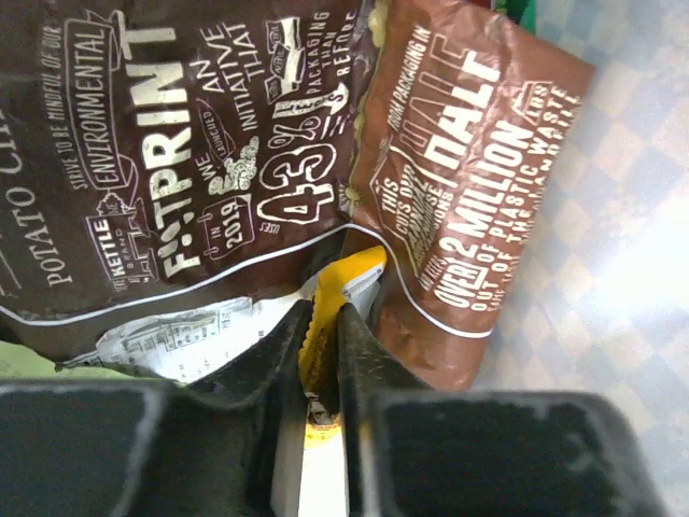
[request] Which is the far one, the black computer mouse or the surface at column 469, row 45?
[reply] I can't see the black computer mouse here.
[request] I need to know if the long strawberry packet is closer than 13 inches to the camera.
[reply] No long strawberry packet in view, so I can't say.
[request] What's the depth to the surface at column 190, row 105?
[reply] That's 3.5 inches.
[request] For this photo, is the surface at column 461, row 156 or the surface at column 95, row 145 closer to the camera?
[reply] The surface at column 95, row 145 is in front.
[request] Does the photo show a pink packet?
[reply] No.
